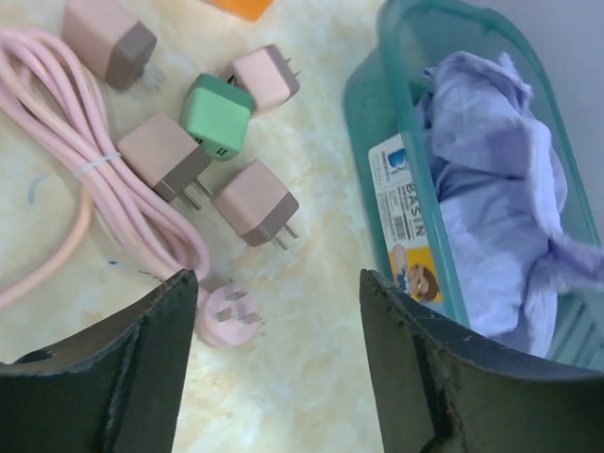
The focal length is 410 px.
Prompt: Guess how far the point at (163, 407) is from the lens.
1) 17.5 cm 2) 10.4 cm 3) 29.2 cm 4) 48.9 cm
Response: 2) 10.4 cm

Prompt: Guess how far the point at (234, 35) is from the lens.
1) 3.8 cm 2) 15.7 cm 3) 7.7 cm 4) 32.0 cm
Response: 4) 32.0 cm

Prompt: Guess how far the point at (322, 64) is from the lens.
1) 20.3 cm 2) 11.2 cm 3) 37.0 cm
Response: 3) 37.0 cm

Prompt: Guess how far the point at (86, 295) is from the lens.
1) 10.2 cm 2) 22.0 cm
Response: 2) 22.0 cm

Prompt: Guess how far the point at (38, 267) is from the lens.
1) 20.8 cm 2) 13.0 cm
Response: 1) 20.8 cm

